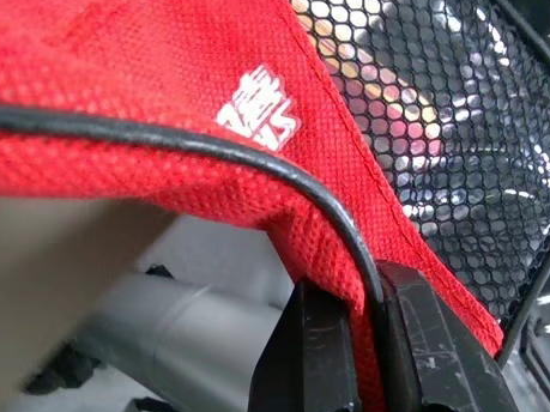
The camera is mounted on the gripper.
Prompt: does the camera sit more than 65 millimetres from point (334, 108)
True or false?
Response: true

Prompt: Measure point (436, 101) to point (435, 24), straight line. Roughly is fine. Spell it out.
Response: twenty-six millimetres

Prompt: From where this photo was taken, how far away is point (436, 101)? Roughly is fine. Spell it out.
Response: one hundred forty-five millimetres

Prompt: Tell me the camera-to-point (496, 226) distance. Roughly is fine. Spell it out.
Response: one hundred forty-three millimetres

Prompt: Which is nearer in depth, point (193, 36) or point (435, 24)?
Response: point (193, 36)

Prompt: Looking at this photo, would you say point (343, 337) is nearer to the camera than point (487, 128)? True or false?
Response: true

